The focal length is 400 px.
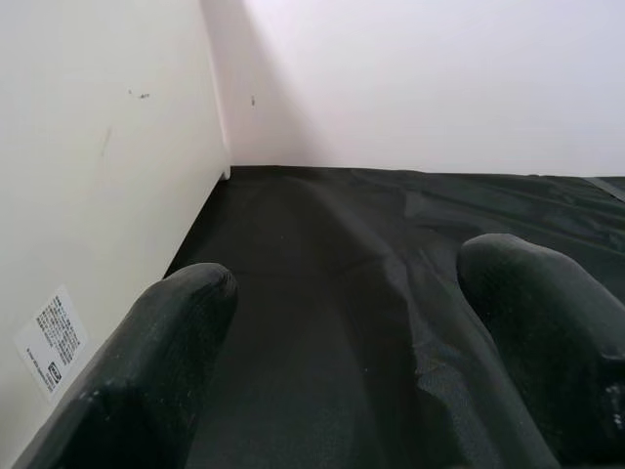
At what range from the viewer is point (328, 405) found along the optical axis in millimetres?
219

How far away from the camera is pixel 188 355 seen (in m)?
0.072

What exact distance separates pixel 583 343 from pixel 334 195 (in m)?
0.422

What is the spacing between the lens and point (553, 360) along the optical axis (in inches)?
2.65

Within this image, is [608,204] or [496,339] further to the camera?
[608,204]

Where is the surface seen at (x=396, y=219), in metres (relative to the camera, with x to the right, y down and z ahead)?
(0.090, -0.010, 0.423)

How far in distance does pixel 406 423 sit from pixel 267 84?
425 millimetres

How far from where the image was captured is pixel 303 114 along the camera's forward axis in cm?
51.6

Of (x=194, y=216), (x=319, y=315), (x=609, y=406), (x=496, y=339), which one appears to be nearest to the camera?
(x=609, y=406)

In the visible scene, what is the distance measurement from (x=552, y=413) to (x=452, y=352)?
20.1 cm

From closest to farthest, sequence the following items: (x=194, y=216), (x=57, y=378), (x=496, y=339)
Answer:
1. (x=496, y=339)
2. (x=57, y=378)
3. (x=194, y=216)

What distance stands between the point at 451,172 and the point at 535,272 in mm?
480

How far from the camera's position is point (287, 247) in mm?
383

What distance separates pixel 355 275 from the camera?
0.336m

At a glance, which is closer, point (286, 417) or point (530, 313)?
point (530, 313)

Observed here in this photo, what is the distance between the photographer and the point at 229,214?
44.4 cm

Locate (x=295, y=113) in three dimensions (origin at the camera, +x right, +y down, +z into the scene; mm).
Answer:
(-23, -151, 516)

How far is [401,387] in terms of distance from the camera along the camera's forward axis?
23.0 centimetres

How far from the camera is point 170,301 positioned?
0.242ft

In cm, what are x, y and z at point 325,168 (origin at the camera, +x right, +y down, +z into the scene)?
(1.8, -8.4, 55.1)

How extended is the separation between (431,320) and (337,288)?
7.8cm

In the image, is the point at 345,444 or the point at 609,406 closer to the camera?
the point at 609,406

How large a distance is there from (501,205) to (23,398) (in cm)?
45.6
